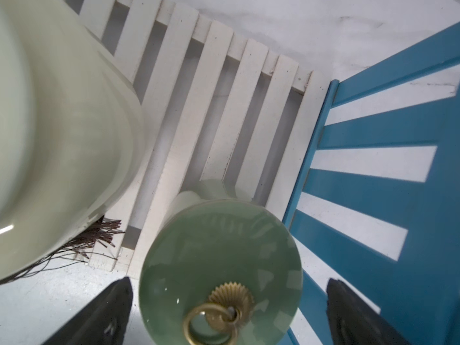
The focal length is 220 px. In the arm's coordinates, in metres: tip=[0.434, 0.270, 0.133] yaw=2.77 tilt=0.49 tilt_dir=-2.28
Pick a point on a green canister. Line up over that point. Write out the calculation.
Green canister: at (218, 243)
Spot straight below the gripper: (230, 293)
Error right in the image ≈ -0.006 m
Error up in the image ≈ 0.020 m
Image right, in the arm's axes = (cos(yaw), sin(yaw)) = (cos(2.77), sin(2.77)) = (-0.932, 0.363)
Image up, in the arm's axes = (-sin(yaw), cos(yaw)) = (-0.363, -0.932)
Move = error right × image right + error up × image up = -0.006 × (-0.932, 0.363) + 0.020 × (-0.363, -0.932) = (-0.002, -0.021) m
Goal = tip + move = (0.434, 0.270) + (-0.002, -0.021) = (0.432, 0.249) m
Distance to move = √((-0.002)² + (-0.021)²) = 0.021 m
Already lined up (within 0.02 m)? 0.021 ≥ 0.02, so no
